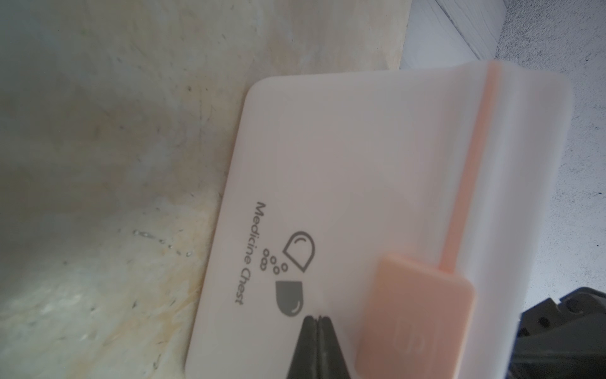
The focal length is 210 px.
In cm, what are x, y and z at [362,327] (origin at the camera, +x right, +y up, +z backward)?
(2.2, -4.9, -8.7)

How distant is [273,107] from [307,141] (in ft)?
0.105

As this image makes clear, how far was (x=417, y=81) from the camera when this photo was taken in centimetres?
8.4

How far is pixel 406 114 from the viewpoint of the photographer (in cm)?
8.4

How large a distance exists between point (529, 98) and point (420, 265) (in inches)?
2.48

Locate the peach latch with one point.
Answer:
(415, 315)

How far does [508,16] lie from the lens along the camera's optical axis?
1.597 feet

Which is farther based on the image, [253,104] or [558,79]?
[253,104]

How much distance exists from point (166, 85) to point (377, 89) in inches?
3.73

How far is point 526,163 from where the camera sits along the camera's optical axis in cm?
7.0

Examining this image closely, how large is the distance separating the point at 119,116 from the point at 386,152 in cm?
10.8

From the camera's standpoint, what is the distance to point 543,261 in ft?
1.667

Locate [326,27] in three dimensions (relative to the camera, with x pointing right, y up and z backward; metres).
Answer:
(0.016, 0.154, -0.202)

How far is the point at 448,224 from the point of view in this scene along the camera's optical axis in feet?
0.246

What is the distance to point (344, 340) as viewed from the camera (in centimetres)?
9.0

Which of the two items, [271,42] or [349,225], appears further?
[271,42]

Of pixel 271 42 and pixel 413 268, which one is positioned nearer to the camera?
pixel 413 268

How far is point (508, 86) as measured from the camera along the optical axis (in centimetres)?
6.9
